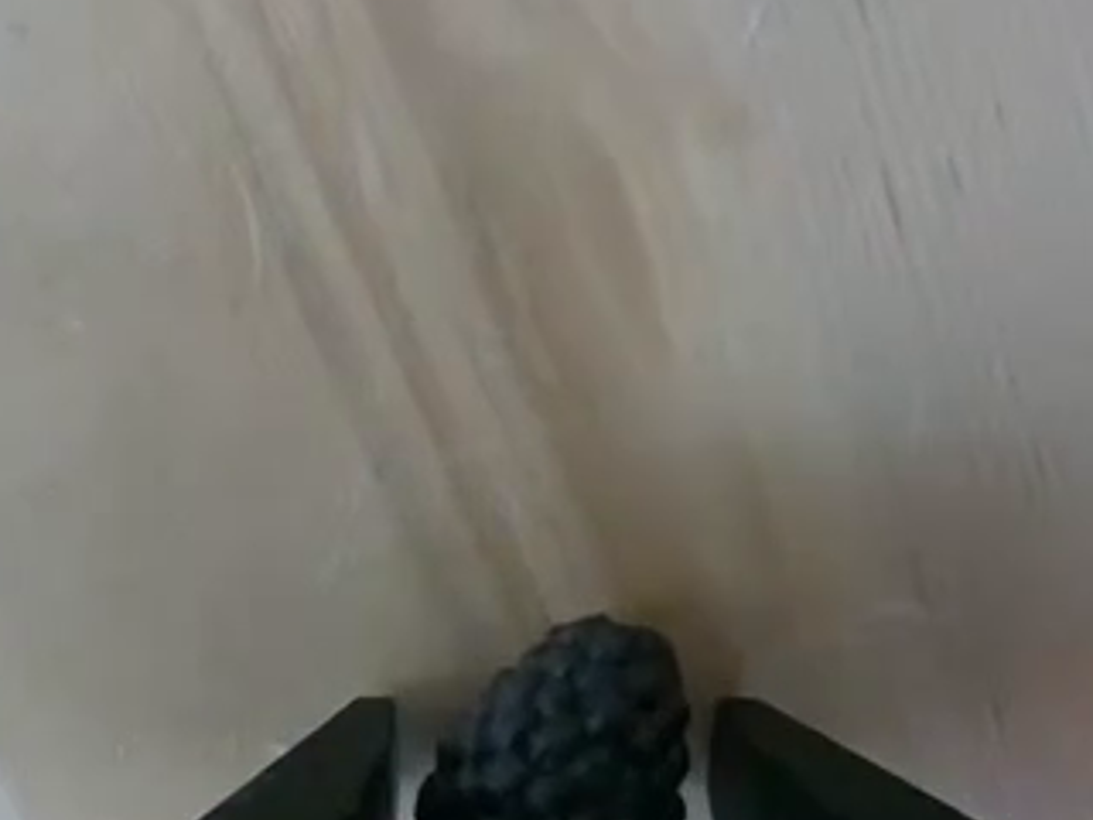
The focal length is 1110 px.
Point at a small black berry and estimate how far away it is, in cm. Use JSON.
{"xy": [561, 770], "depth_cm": 9.9}
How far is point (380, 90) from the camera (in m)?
0.10
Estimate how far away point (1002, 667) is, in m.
0.11
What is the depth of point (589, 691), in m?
0.10
